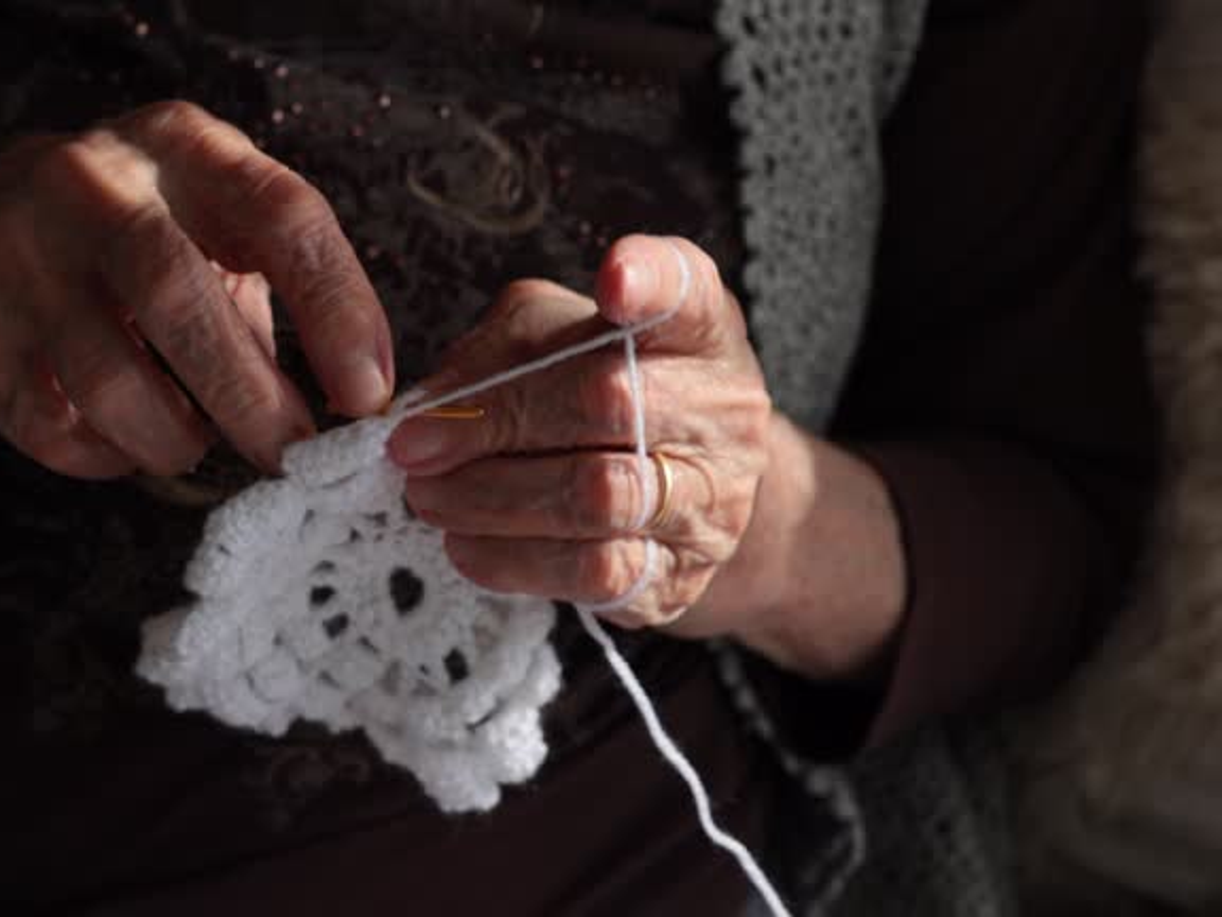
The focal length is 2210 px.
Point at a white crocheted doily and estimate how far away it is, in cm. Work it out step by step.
Pixel: (357, 627)
Opposite edges: (204, 538), (544, 741)
Size in pixels = √((544 − 204)² + (741 − 538)²) = 396 px
Actual size ≈ 9.2 cm
Depth = focal length × actual size ÷ size in pixels = 2210 × 9.2 ÷ 396 = 51.3 cm
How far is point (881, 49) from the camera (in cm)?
59.3
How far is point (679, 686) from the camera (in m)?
0.579
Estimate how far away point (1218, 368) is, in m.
0.597
